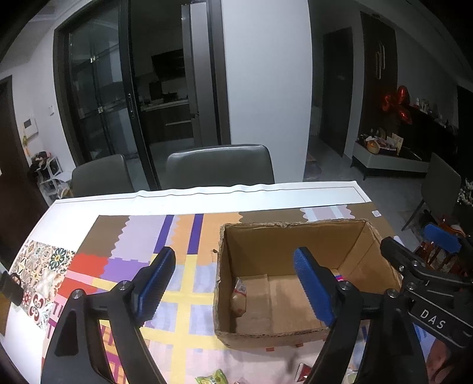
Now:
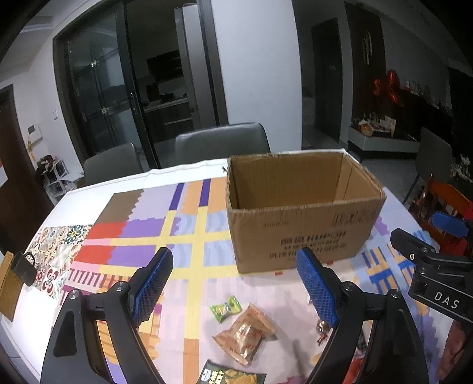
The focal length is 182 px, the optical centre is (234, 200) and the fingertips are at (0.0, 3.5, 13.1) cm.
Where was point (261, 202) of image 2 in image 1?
[258, 267]
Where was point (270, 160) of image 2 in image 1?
[275, 229]
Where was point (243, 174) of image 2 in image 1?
[239, 241]
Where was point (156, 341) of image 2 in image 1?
out of view
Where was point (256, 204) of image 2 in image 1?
[253, 268]
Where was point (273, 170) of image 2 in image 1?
[277, 238]
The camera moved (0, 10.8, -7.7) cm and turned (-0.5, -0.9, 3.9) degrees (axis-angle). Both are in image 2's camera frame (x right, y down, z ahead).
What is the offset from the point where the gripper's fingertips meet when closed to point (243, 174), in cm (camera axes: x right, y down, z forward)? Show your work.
Same point in image 1: (239, 241)
Lens distortion: small
With the camera's turn undone = (239, 241) rotated by (0.5, 0.9, -3.9) degrees = (245, 239)
Disparity in y = 239 - 174 = 65 px
Pixels from centre = 239 - 200 = 39 px
Depth = (focal length · move down - pixels from centre · move ahead) / disparity = (182 · 10.8 - 39 · (-7.7)) / 65 = (1965.6 - (-300.3)) / 65 = 2265.9 / 65 = 34.9 cm
Right of the camera = (x - centre x) · depth / focal length = (243 - 234) · 34.9 / 182 = 1.7 cm
Down from the camera = (y - centre y) · depth / focal length = (174 - 200) · 34.9 / 182 = -5.0 cm
From the fingertips = (right, down, depth) - fingertips = (1.7, -5.0, 34.9) - (0.0, 3.5, 13.1) = (1.7, -8.5, 21.8) cm
Is that point where the fingertips would close? no
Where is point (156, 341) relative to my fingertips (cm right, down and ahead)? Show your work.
Same point in image 1: out of view, so can't triangulate
Depth by eye ≈ 21.0 cm
Right of the camera ≈ -12.6 cm
Down from the camera ≈ 22.9 cm
From the fingertips = (right, down, depth) - fingertips = (-12.6, 22.9, 21.0) - (0.0, 3.5, 13.1) = (-12.6, 19.4, 7.9) cm
Is that point where the fingertips would close? no
